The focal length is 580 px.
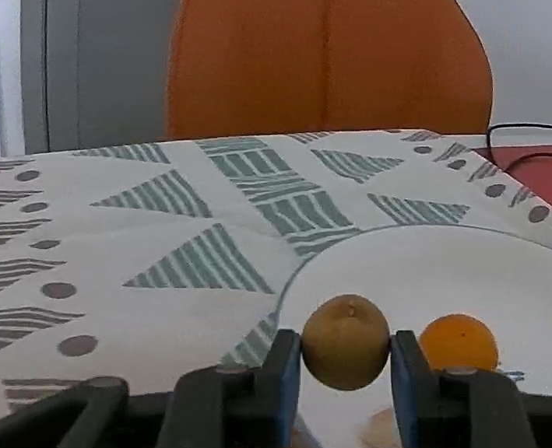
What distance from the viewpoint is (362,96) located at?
2.551 feet

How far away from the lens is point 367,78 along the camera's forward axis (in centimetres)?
77.3

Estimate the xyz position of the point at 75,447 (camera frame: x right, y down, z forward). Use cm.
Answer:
(-3.0, 3.2, 7.6)

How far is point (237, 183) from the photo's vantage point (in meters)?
0.409

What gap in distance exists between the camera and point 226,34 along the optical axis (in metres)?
0.640

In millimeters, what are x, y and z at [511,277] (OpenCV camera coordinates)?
(131, 31, 304)

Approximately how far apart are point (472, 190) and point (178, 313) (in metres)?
0.266

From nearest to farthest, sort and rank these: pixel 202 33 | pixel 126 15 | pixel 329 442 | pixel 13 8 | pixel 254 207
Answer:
pixel 329 442
pixel 254 207
pixel 202 33
pixel 13 8
pixel 126 15

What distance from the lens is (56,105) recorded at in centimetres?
153.4

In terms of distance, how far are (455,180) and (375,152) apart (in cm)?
7.4

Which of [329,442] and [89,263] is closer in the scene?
[329,442]

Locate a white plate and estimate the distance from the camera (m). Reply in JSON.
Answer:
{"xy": [511, 280], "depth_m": 0.303}

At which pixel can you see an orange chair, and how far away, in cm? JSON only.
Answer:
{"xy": [328, 39], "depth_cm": 75.0}

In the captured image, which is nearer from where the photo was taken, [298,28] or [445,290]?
[445,290]

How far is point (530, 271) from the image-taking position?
0.995 ft

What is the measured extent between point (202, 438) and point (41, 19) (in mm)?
1564

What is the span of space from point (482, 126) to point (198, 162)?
49.9 cm

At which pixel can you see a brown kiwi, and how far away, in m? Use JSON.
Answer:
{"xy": [345, 342], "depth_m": 0.138}

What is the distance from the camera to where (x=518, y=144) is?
1.913 ft

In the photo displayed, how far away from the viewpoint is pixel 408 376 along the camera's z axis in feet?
0.370
